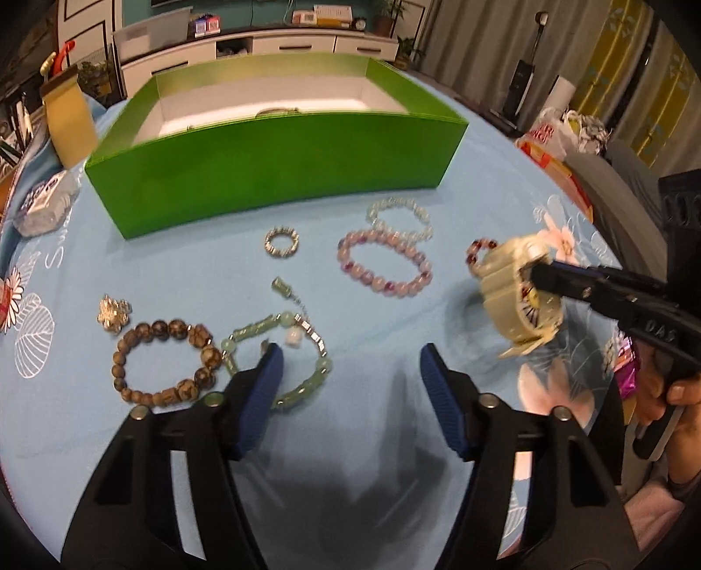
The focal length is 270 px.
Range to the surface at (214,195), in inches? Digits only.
6.2
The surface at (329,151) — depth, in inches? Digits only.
6.4
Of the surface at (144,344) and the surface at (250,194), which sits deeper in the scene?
surface at (250,194)
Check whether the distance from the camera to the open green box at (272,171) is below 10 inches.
Yes
